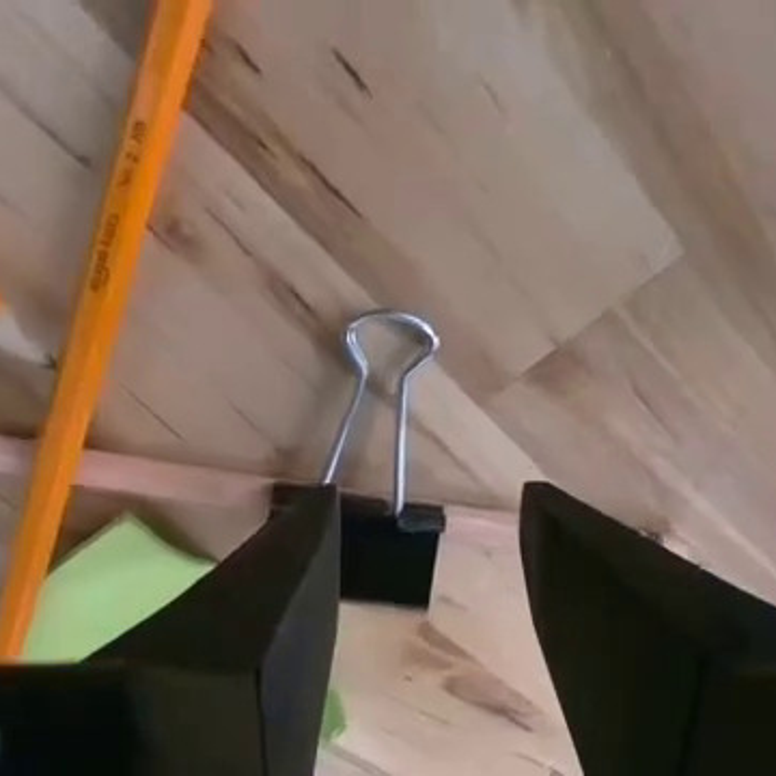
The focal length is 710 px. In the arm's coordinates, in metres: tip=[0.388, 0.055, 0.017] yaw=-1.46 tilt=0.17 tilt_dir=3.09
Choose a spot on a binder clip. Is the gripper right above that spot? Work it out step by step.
Binder clip: pixel (391, 529)
Spot straight below the gripper: (429, 417)
Gap right in the image ≈ -0.007 m
Gap up in the image ≈ -0.019 m
Image right, in the arm's axes = (cos(yaw), sin(yaw)) = (cos(-1.46), sin(-1.46)) = (0.111, -0.994)
Image up, in the arm's axes = (-sin(yaw), cos(yaw)) = (0.994, 0.111)
Move = gap right × image right + gap up × image up = -0.007 × (0.111, -0.994) + (-0.019) × (0.994, 0.111) = (-0.020, 0.005) m
Target = tip + move = (0.388, 0.055) + (-0.020, 0.005) = (0.368, 0.060) m
Length of the move = √((-0.020)² + 0.005²) = 0.021 m
Lined up (within 0.02 m)? 0.021 ≥ 0.02, so no
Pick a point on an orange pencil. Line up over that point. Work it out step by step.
Orange pencil: pixel (26, 580)
Spot straight below the gripper: (429, 417)
Gap right in the image ≈ -0.078 m
Gap up in the image ≈ -0.030 m
Image right, in the arm's axes = (cos(yaw), sin(yaw)) = (cos(-1.46), sin(-1.46)) = (0.111, -0.994)
Image up, in the arm's axes = (-sin(yaw), cos(yaw)) = (0.994, 0.111)
Move = gap right × image right + gap up × image up = -0.078 × (0.111, -0.994) + (-0.030) × (0.994, 0.111) = (-0.038, 0.074) m
Target = tip + move = (0.388, 0.055) + (-0.038, 0.074) = (0.350, 0.129) m
Length of the move = √((-0.038)² + 0.074²) = 0.083 m
Already lined up (within 0.02 m)? 0.083 ≥ 0.02, so no
